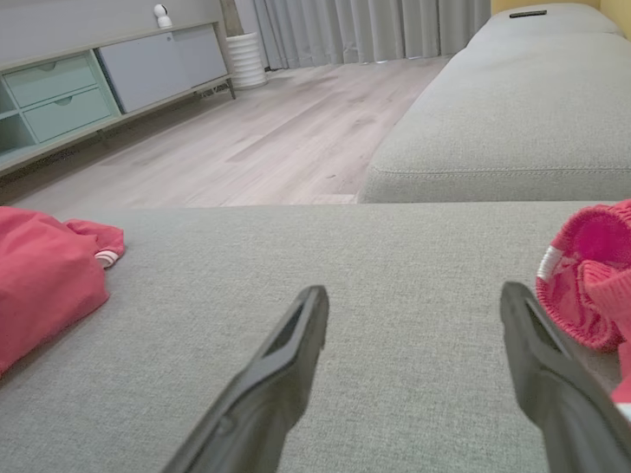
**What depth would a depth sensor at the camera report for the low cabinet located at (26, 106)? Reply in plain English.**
Roughly 2.06 m from the viewpoint.

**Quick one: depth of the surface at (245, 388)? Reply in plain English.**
The camera is 0.08 m from the surface at (245, 388).

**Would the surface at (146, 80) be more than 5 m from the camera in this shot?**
no

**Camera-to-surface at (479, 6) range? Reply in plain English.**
Approximately 3.21 m.

